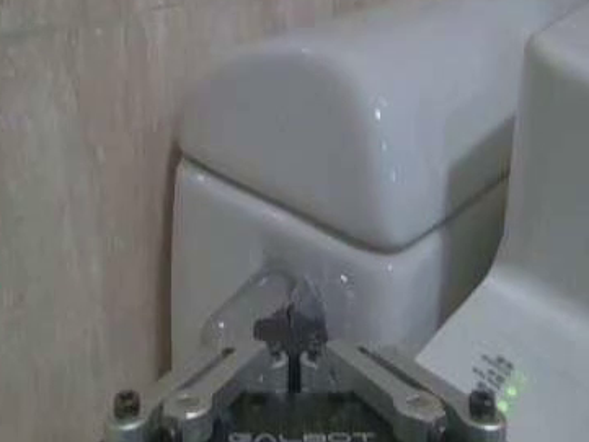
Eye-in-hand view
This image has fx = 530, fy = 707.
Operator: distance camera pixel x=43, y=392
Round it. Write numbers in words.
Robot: twenty-seven centimetres
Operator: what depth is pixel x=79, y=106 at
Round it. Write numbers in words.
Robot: twenty-seven centimetres
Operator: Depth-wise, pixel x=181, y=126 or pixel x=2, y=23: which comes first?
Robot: pixel x=2, y=23
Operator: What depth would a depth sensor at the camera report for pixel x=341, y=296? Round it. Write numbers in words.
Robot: twenty-four centimetres
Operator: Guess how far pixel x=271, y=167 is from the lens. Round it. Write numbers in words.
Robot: twenty-six centimetres
